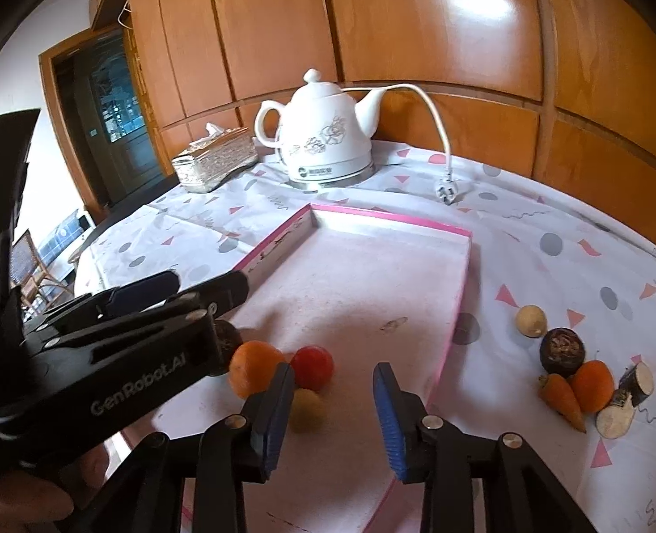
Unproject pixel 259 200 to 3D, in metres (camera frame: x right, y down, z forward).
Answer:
(-0.108, -0.105, 0.419)

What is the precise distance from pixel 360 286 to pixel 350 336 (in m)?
0.05

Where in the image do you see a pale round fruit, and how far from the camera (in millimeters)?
[531, 320], 167 millimeters

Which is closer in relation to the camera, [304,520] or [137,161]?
[304,520]

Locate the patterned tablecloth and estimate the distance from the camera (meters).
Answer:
(563, 234), 0.238 meters

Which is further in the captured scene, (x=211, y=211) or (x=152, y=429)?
(x=211, y=211)

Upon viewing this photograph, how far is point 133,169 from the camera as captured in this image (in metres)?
3.13

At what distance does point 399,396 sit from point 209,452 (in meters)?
0.07

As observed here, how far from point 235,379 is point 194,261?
0.22 metres

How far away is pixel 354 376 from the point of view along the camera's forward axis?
17.3cm

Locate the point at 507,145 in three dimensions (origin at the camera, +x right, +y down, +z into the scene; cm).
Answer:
(28.5, -20.4, 34.5)

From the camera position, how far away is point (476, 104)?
0.34 m

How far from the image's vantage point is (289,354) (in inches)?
7.65

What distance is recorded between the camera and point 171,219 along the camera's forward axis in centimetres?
46.4

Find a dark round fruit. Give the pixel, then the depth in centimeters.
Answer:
[561,349], 14.1 centimeters

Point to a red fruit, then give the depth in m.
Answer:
[313, 368], 0.159 m

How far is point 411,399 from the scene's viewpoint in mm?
86

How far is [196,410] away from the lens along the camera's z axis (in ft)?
0.54

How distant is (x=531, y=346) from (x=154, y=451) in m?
0.24

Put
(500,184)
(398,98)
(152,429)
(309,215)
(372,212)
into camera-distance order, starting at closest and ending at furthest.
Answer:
(152,429) < (372,212) < (309,215) < (500,184) < (398,98)

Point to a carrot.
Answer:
[561,399]

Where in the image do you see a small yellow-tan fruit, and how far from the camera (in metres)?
[308, 409], 0.139 metres

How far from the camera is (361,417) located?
0.15 meters
